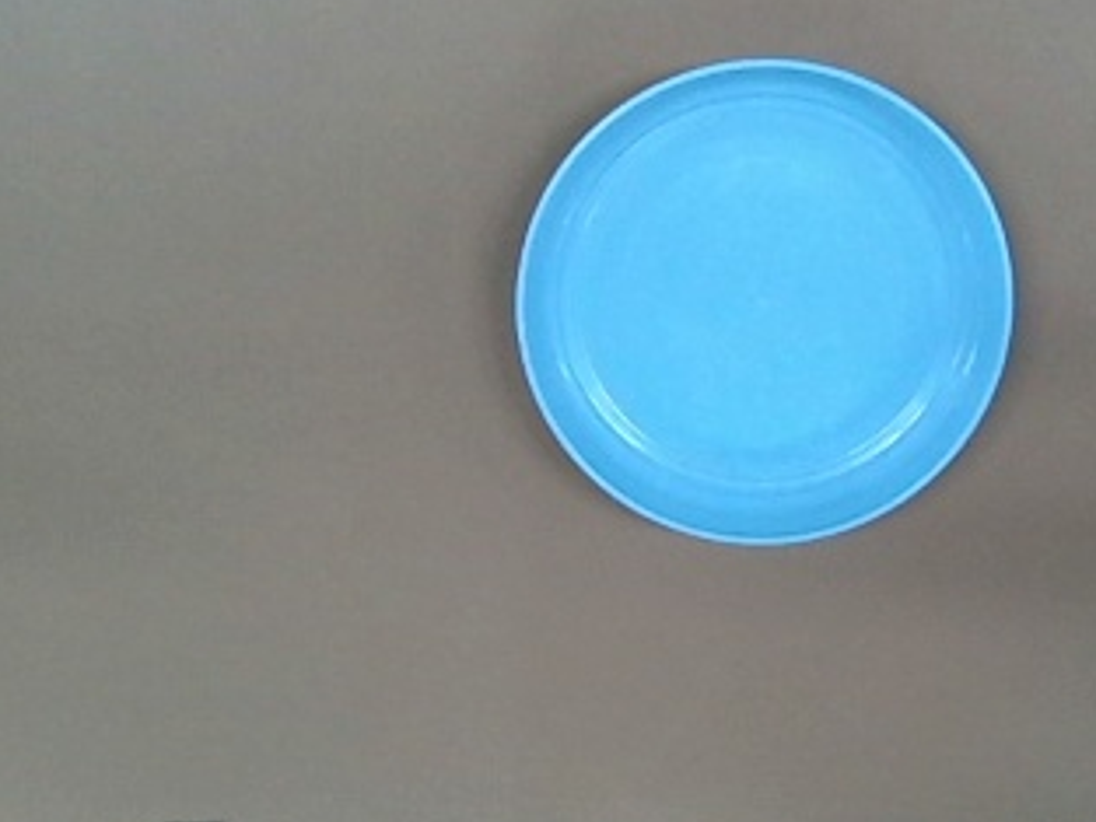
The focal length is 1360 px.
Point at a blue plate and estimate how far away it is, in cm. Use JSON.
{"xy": [768, 267], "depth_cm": 55.3}
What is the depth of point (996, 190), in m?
0.552
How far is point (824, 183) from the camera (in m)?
0.544
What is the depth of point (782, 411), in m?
0.565
